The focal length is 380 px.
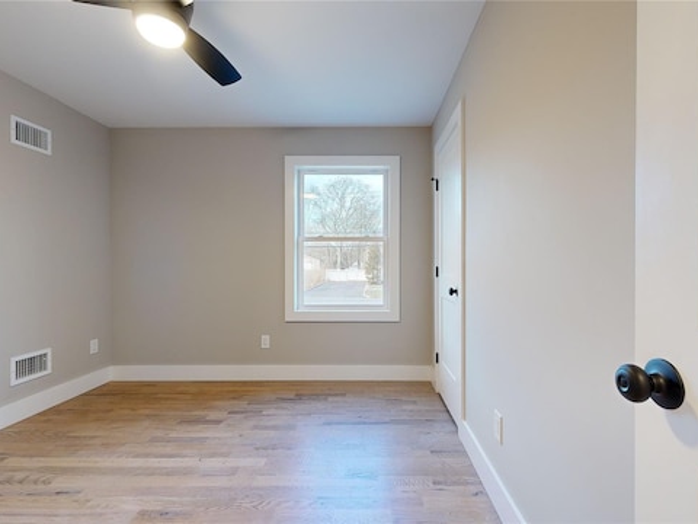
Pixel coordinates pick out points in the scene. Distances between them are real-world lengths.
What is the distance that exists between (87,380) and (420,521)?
3077 mm

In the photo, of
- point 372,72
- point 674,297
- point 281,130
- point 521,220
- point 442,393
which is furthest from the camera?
point 281,130

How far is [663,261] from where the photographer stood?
0.51 m

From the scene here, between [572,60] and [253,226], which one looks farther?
[253,226]

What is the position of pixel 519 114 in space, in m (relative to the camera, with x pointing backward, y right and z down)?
(-1.41, 0.66, -0.57)

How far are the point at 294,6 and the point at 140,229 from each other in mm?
2578

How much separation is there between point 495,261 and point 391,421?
1452 mm

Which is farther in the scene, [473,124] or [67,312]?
[67,312]

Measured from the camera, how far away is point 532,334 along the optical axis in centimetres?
131

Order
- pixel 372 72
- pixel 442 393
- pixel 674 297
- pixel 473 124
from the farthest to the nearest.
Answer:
pixel 442 393
pixel 372 72
pixel 473 124
pixel 674 297

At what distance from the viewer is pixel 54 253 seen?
308 cm

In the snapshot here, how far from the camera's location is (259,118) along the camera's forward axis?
3.31 m

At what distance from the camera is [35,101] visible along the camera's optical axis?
2887 mm

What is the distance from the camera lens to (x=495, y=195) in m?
1.67

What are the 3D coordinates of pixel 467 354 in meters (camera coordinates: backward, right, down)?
(-2.17, 0.70, 0.54)

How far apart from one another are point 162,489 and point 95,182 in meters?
2.74

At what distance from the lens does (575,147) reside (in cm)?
103

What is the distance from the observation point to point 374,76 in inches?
99.3

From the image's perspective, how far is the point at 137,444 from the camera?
7.76 feet

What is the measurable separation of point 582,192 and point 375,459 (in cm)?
175

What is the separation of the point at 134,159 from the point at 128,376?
6.57 feet

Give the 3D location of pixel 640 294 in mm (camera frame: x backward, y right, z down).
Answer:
(-577, 467, 52)

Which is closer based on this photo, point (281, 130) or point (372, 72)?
point (372, 72)
